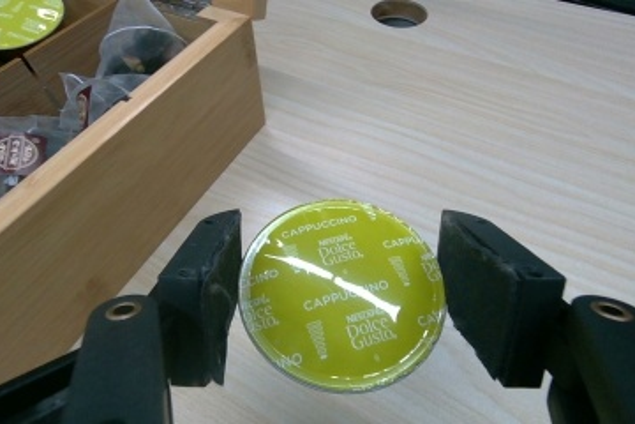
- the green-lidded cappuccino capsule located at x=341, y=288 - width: 4.3 centimeters
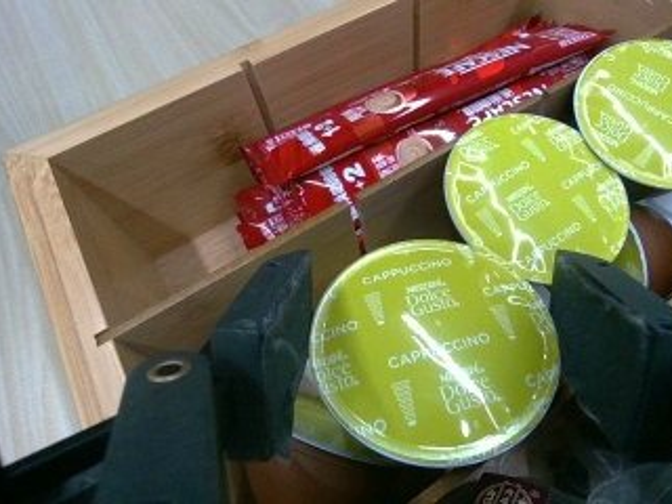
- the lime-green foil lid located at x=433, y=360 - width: 4.3 centimeters
